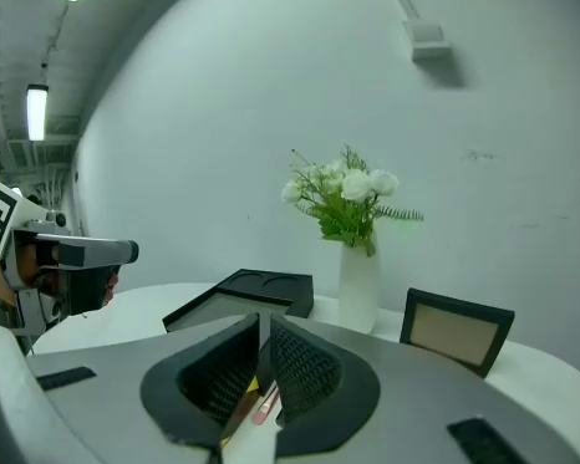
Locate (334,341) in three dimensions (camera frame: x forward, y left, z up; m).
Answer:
(0.078, -0.021, -0.049)

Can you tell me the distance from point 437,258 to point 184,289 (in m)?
0.712

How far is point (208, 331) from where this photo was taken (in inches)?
3.19

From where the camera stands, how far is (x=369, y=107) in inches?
14.09

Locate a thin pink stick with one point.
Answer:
(265, 404)

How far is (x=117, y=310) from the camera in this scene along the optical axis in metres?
0.407

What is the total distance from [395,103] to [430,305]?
15.32 inches

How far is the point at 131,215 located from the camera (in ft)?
2.936

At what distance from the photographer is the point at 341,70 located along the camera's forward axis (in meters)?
0.357

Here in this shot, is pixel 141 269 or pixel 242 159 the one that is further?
pixel 141 269

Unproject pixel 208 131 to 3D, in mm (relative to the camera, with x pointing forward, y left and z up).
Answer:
(540, 265, 337)

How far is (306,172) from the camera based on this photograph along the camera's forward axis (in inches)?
10.67

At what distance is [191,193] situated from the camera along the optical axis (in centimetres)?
62.5

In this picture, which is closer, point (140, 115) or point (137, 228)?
point (140, 115)

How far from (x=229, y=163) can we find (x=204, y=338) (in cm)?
54.3

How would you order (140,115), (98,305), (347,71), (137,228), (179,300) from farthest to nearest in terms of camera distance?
(137,228), (140,115), (179,300), (347,71), (98,305)

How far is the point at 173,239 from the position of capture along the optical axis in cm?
72.2

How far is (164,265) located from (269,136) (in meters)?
0.780
